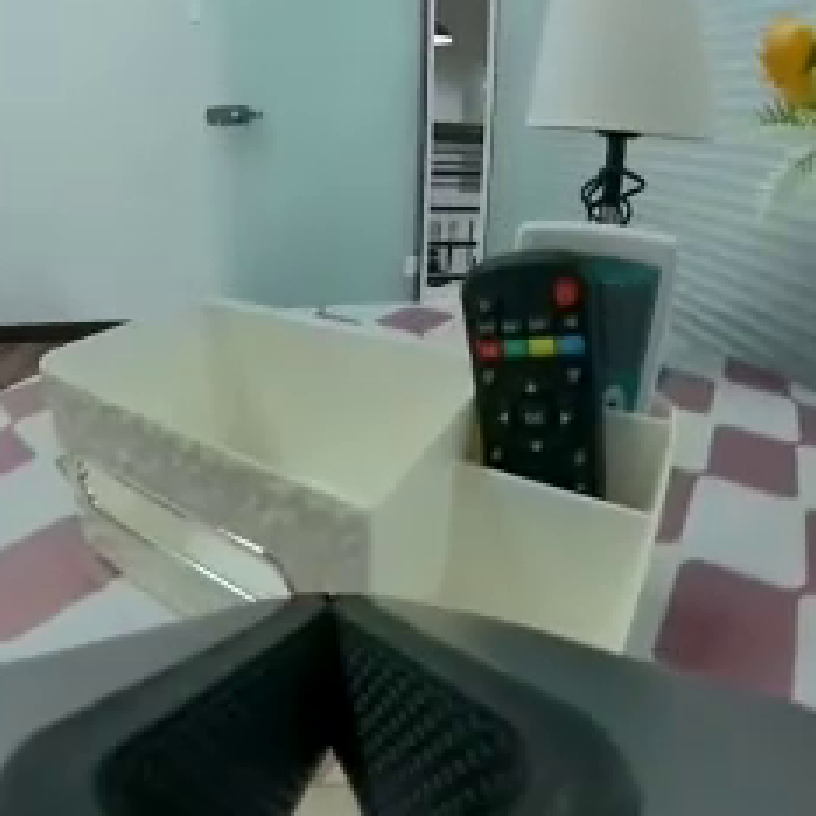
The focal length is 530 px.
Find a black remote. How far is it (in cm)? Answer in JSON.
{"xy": [530, 309], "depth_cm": 17.2}
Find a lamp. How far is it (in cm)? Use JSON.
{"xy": [625, 64], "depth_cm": 33.8}
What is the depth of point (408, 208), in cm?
230.4
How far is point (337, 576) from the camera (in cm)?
14.6
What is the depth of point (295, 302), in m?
2.43
